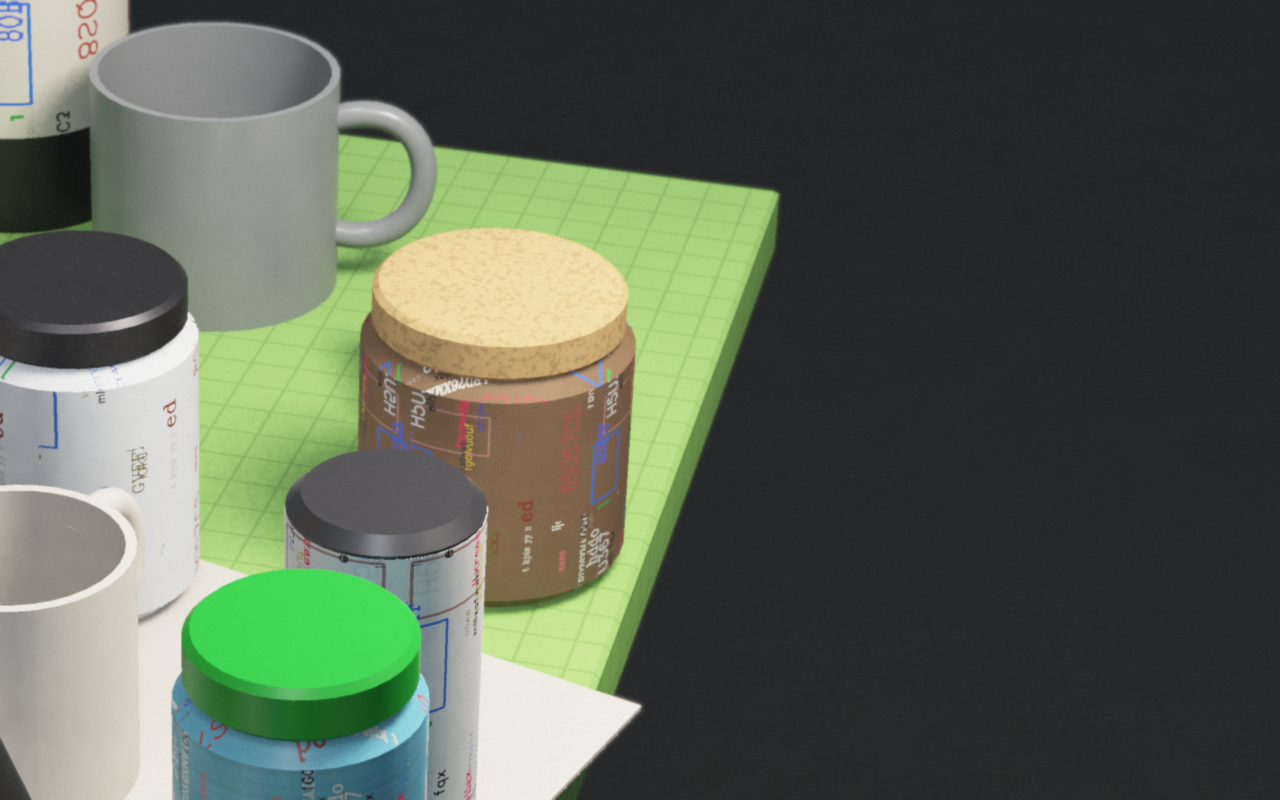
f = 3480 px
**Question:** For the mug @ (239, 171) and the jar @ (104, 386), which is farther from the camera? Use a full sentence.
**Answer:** From the camera's viewpoint, the farther of the mug @ (239, 171) and the jar @ (104, 386) is the mug.

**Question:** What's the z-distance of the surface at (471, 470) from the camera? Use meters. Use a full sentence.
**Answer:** Looking through the camera, the surface at (471, 470) is about 1.09 meters away.

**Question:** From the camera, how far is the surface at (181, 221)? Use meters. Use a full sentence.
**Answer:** From where the picture was taken, the surface at (181, 221) is about 1.25 meters away.

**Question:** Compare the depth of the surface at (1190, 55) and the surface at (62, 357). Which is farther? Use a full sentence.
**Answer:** Out of the surface at (1190, 55) and the surface at (62, 357), the one further from the camera is the surface at (1190, 55).

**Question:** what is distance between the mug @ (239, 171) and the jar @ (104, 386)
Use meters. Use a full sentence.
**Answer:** As the crow flies, the mug @ (239, 171) to the jar @ (104, 386) is 0.21 meters.

